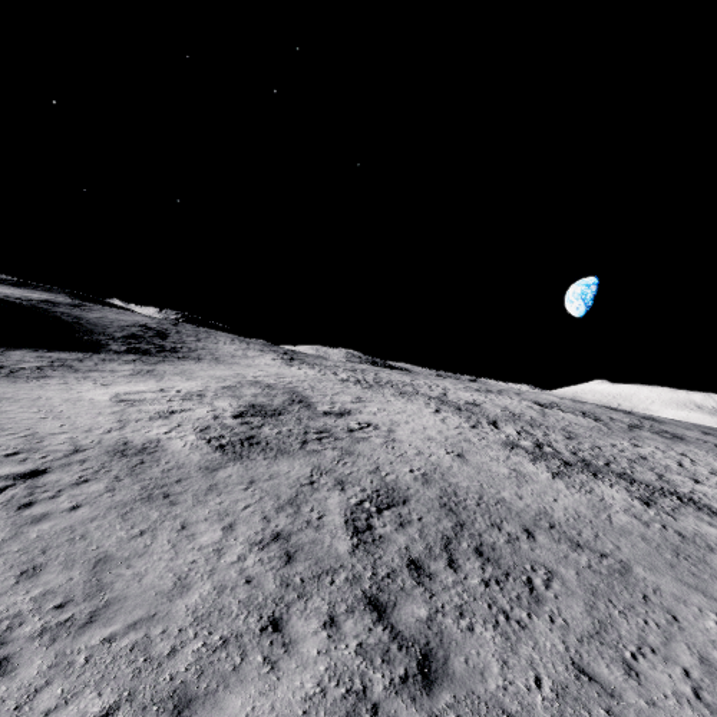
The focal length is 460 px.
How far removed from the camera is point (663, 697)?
26.8ft

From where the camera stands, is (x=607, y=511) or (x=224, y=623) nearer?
(x=224, y=623)

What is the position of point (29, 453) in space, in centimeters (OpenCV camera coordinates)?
(-1017, 299, 1439)

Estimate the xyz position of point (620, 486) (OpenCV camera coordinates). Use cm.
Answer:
(1220, 603, 2116)

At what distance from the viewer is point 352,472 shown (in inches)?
685

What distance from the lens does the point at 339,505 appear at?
559 inches

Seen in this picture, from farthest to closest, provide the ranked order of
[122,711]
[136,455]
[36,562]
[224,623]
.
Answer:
[136,455] > [36,562] > [224,623] > [122,711]

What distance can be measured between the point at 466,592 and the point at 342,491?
5.81 m

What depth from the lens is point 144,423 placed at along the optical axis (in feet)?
64.6

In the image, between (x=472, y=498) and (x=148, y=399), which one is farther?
(x=148, y=399)

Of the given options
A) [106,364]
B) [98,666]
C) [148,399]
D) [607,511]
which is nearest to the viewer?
[98,666]

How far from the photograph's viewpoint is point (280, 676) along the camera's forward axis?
7434 millimetres

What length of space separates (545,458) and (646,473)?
5492 mm

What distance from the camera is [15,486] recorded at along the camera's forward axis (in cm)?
1213

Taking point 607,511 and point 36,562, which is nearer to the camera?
point 36,562

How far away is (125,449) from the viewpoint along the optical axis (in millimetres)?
16064

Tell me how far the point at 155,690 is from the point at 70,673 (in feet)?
4.23

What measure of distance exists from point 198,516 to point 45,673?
5.32m

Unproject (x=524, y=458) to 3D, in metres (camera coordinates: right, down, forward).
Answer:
(8.73, 5.30, 23.97)

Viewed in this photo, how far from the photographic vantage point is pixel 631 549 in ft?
46.6

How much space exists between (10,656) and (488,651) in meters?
7.96

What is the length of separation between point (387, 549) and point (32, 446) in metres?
11.9

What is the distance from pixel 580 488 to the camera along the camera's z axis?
19.9 meters
